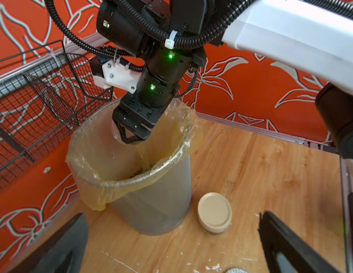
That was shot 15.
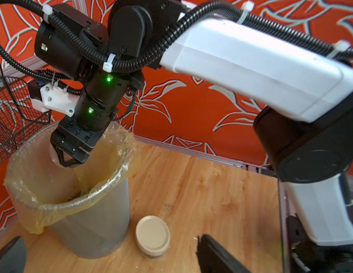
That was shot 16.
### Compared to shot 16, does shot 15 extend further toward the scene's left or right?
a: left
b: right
a: left

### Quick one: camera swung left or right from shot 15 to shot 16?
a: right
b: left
a: right

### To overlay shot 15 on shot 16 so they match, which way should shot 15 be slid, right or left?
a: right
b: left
b: left

